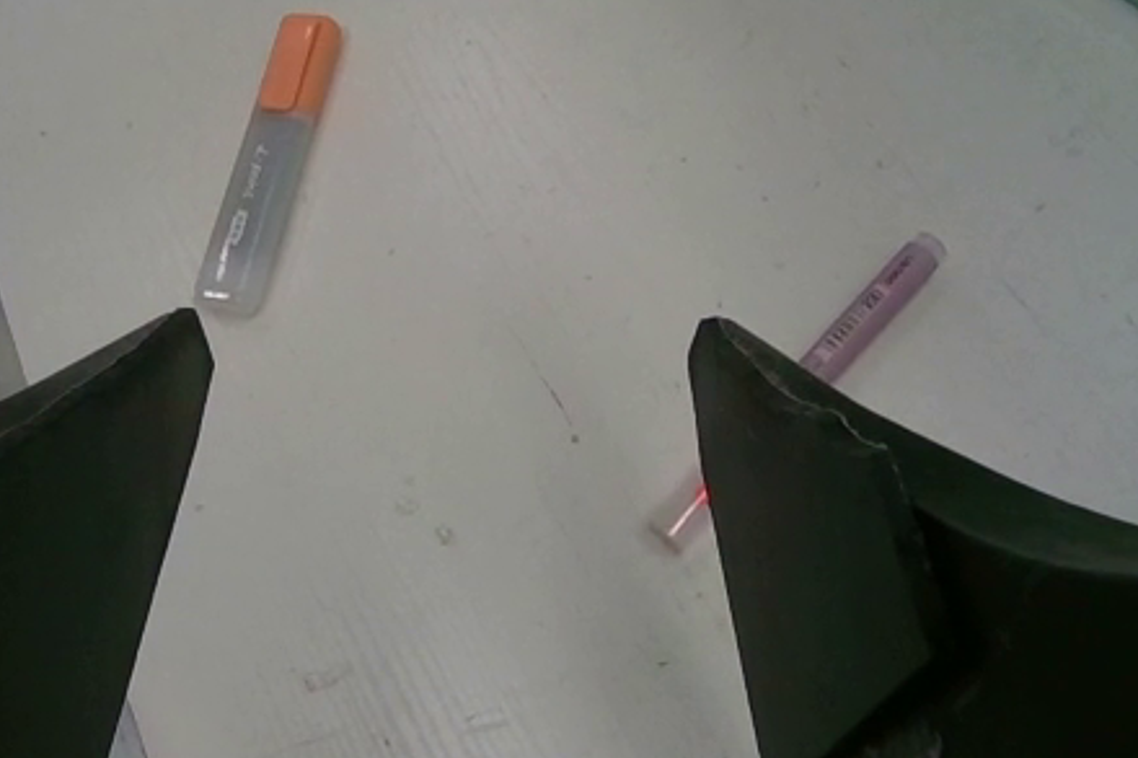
- How long is the orange-capped marker, measured along its longest visible side, in centimeters?
= 11.5
- 1 cm of clearance, enough for the orange-capped marker? Return a boolean.
= False
- Which one's nearer, the orange-capped marker or the pink pen?
= pink pen
